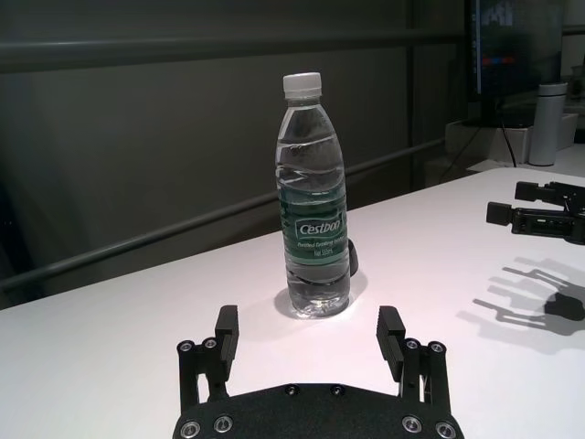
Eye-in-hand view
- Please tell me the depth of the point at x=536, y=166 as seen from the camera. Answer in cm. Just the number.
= 101.0
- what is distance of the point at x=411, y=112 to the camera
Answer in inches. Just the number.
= 54.1
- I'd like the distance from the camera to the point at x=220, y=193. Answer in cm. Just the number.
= 102.4
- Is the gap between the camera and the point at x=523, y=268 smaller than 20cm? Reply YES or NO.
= NO
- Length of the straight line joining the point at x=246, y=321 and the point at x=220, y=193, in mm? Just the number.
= 691
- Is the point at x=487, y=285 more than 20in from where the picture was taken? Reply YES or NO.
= NO
